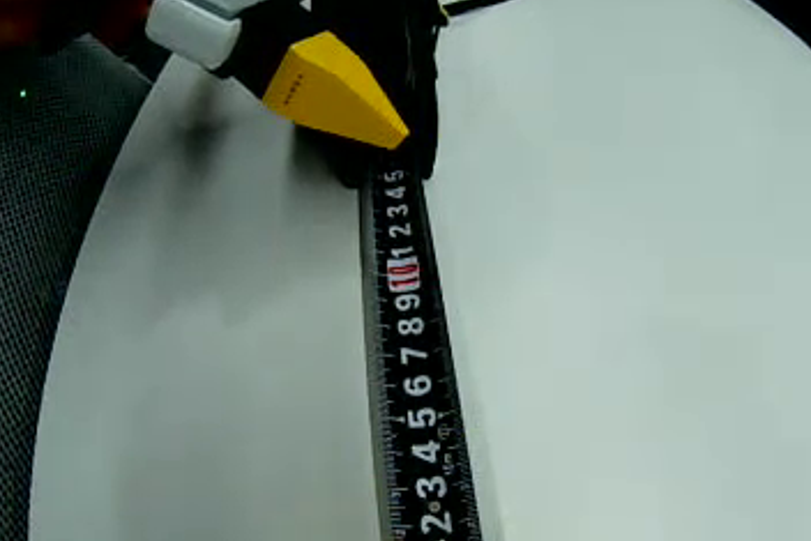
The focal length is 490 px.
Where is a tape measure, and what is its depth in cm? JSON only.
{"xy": [425, 473], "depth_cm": 11.4}
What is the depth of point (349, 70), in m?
0.143
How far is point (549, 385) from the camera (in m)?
0.148
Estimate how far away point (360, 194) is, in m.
0.184
